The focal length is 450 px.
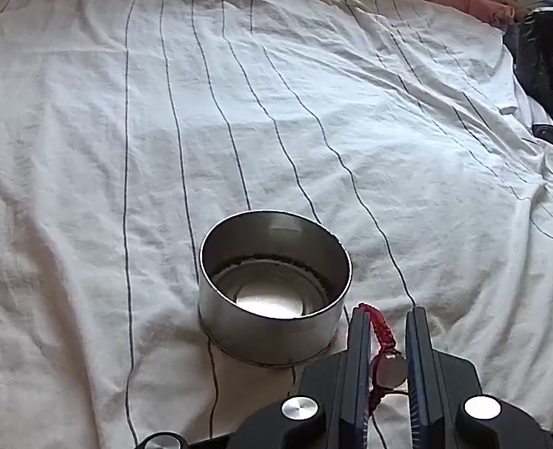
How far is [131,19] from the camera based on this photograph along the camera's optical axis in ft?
2.068

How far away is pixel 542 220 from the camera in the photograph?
46.9 cm

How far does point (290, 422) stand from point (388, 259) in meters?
0.296

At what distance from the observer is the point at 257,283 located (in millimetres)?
316

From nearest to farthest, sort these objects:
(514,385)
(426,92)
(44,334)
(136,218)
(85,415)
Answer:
(85,415) < (44,334) < (514,385) < (136,218) < (426,92)

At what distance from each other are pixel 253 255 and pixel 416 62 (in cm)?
60.0

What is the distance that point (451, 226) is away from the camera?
0.406 m

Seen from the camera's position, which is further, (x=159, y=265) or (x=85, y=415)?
(x=159, y=265)

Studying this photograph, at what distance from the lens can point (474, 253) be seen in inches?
15.15

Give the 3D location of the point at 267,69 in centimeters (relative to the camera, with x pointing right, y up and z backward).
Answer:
(-1.9, 22.0, -61.3)

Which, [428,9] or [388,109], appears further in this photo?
[428,9]

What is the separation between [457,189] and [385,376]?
0.390 metres

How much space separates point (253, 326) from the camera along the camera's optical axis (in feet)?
0.817

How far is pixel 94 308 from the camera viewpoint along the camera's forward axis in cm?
26.0

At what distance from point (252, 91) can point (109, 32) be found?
25.0 cm

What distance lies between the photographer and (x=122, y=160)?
38.0cm

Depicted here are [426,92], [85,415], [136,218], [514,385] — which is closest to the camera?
[85,415]

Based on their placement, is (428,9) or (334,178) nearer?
(334,178)

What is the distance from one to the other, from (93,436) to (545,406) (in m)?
0.296

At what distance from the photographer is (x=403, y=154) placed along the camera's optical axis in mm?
494

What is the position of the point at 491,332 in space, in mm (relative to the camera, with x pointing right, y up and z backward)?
(169, -89, -319)

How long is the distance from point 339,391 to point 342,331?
221 millimetres

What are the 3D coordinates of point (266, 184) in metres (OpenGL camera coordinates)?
(-0.010, 0.037, -0.407)
